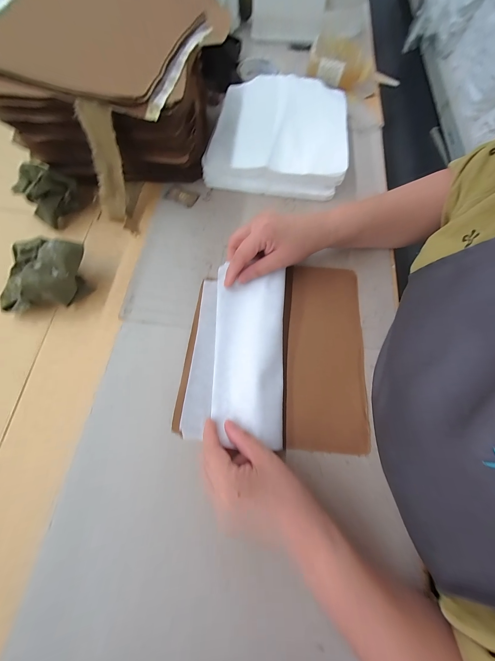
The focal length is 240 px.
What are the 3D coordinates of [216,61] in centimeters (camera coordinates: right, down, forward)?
(-6.0, -52.3, 46.8)

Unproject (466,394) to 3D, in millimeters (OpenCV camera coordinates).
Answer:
(152, 44, 167)

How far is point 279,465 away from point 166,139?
413 millimetres

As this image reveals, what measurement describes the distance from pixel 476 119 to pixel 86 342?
2255 millimetres

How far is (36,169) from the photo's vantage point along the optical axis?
0.327 m

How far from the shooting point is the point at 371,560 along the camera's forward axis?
8.88 inches

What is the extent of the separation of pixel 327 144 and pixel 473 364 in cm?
44.0

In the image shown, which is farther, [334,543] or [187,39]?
[187,39]

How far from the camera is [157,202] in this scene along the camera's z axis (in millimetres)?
388

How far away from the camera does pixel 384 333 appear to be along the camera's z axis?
0.312m

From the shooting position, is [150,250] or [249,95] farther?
[249,95]

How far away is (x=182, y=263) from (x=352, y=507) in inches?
13.91

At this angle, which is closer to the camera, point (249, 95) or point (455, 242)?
point (455, 242)

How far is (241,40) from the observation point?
1.684ft

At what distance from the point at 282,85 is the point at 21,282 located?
516 millimetres

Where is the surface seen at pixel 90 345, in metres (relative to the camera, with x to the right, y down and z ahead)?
(-0.200, 0.019, 0.305)

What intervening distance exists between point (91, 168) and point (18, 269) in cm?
19.1

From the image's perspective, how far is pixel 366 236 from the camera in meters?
0.311

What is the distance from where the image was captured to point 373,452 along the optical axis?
26.7cm

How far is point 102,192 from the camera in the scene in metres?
0.336

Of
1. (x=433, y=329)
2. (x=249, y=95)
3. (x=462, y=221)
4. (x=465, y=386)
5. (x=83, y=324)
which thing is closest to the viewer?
(x=465, y=386)

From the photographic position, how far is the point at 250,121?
0.412m

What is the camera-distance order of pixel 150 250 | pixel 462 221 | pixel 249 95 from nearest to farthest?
pixel 462 221 → pixel 150 250 → pixel 249 95
